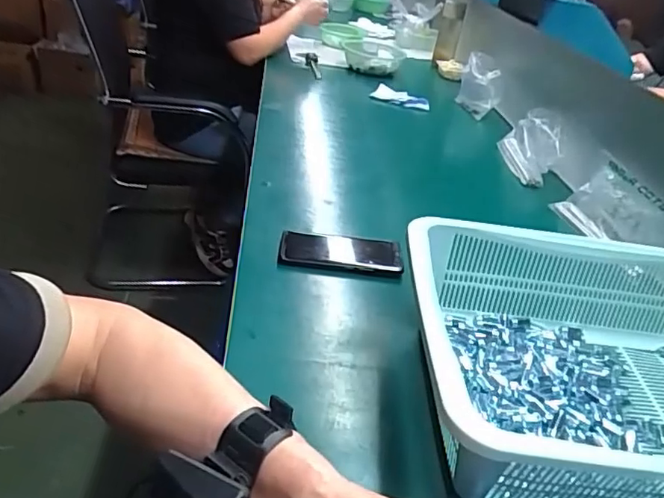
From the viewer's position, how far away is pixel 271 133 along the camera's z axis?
110.0 cm

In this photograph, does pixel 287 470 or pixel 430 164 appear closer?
pixel 287 470

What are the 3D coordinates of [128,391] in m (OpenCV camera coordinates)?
(-0.145, 0.102, 0.396)

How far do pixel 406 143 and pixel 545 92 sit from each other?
0.367 meters

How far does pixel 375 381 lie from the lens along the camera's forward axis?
0.565 meters

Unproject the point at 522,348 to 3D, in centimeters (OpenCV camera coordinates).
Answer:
(20.7, 10.8, 59.7)

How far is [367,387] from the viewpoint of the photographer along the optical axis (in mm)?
555

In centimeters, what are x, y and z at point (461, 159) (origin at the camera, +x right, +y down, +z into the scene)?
(30.7, -21.1, 130.4)

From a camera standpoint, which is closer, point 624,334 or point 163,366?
point 163,366

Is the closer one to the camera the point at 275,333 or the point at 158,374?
the point at 158,374

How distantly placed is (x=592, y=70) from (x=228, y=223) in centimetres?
112.0

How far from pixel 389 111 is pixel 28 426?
3.804 feet

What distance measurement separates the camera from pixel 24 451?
128.7 centimetres

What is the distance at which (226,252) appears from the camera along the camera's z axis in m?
1.844

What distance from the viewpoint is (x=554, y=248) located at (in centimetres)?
63.1

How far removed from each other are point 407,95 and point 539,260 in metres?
0.865

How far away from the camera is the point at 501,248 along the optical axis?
0.633 meters

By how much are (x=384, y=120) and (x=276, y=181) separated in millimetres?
603

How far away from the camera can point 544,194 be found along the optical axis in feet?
3.417

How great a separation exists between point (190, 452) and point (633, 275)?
0.535 m

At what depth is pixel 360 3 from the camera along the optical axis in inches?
92.70

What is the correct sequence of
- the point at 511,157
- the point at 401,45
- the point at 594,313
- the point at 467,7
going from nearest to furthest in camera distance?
the point at 594,313 < the point at 511,157 < the point at 467,7 < the point at 401,45

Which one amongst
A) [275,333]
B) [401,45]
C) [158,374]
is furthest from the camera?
[401,45]
